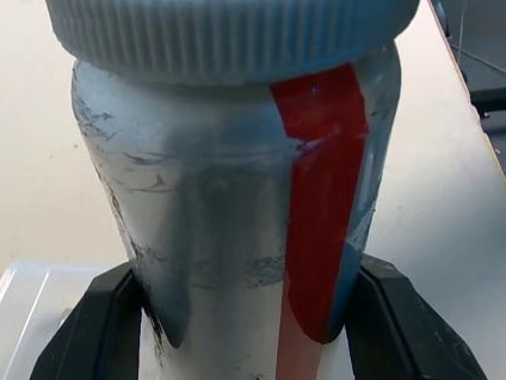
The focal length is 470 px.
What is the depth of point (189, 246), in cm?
8.5
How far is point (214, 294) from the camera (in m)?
0.094
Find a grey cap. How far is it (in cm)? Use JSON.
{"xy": [272, 23], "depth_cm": 5.7}
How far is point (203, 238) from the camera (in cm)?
8.3
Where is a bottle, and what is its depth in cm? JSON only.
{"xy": [235, 89], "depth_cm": 6.6}
